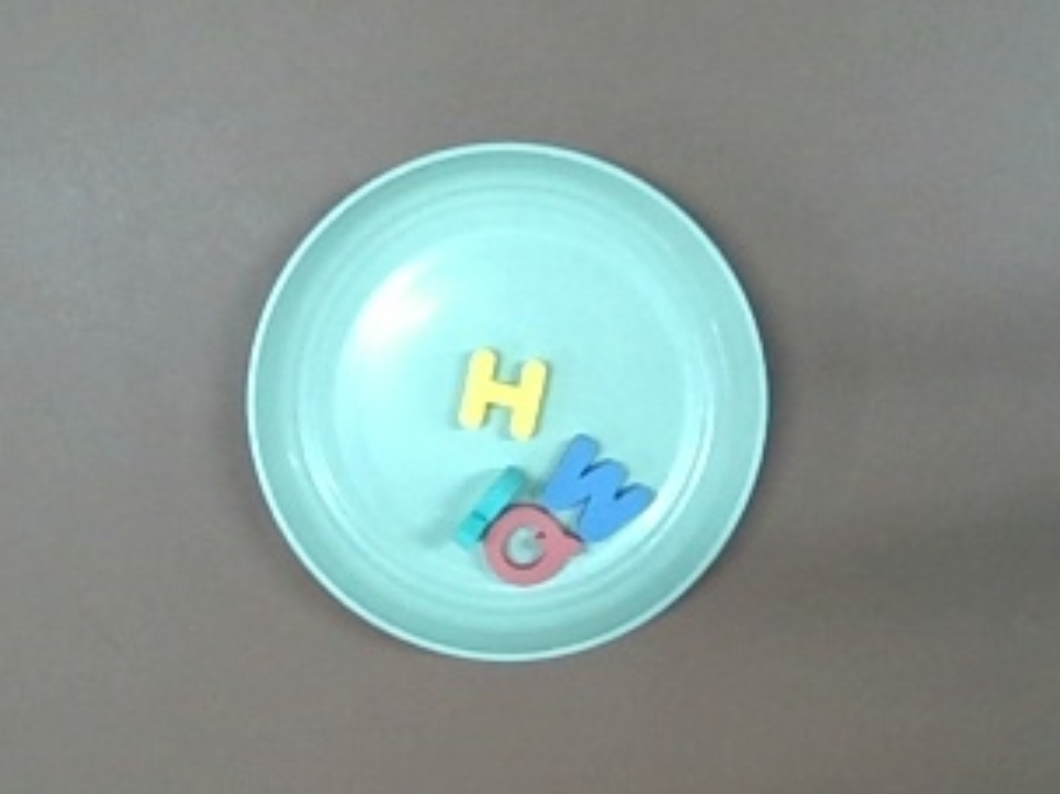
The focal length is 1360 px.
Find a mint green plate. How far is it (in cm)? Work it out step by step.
Position in the image: (523, 250)
Opposite edges: (325, 220), (691, 586)
Size in the image = √((691 - 325)² + (586 - 220)²) = 518 px
Actual size ≈ 19.9 cm
Depth = focal length × actual size / size in the image = 1360 × 19.9 / 518 = 52.2 cm
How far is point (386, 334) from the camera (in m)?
0.537
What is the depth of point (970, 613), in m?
0.561
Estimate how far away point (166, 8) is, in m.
0.522
